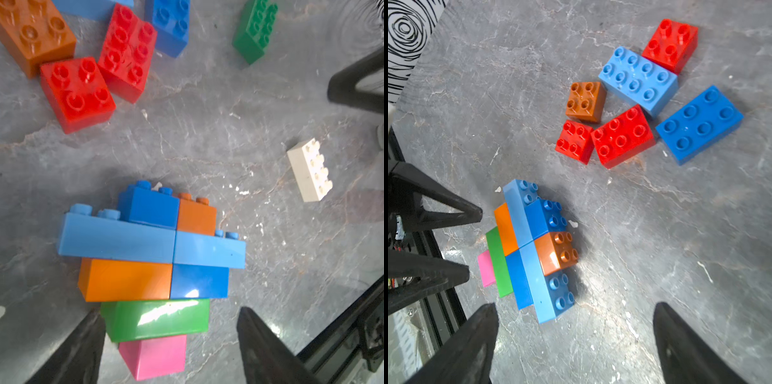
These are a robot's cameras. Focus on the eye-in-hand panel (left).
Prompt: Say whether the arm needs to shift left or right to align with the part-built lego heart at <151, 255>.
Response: left

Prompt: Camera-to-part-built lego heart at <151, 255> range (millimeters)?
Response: 125 mm

